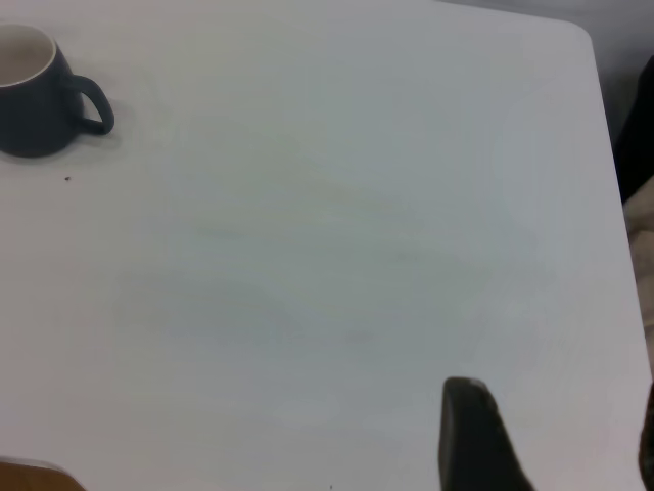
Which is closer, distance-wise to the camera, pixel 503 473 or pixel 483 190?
pixel 503 473

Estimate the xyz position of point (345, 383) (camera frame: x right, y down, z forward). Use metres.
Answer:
(0.019, 0.104, 0.487)

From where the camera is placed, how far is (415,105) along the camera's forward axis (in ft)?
2.11

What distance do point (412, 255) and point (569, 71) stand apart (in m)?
0.32

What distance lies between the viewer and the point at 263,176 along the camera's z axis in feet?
1.90

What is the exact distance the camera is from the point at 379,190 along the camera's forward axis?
1.919 ft

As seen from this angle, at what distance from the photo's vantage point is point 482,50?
0.70 meters

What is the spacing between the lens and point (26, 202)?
540 mm

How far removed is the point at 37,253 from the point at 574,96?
557 mm

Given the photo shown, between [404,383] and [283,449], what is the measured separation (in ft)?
0.35

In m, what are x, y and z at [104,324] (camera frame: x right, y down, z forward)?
(-0.170, 0.058, 0.492)

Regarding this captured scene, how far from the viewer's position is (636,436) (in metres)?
0.49

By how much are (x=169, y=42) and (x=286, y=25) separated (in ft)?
0.42

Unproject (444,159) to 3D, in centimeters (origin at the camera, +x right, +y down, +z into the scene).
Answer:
(12.0, -9.0, 61.2)

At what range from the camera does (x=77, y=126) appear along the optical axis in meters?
0.57

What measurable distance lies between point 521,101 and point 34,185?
1.599 ft

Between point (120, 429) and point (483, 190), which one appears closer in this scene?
point (120, 429)

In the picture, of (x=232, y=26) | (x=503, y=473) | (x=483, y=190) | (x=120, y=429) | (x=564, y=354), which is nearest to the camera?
(x=503, y=473)

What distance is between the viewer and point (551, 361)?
1.684 ft

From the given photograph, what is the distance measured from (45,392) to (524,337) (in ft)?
1.24

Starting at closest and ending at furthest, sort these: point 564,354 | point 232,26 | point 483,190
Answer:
point 564,354 < point 483,190 < point 232,26

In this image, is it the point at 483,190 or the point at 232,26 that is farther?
the point at 232,26

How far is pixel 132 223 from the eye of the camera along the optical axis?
54.0 cm
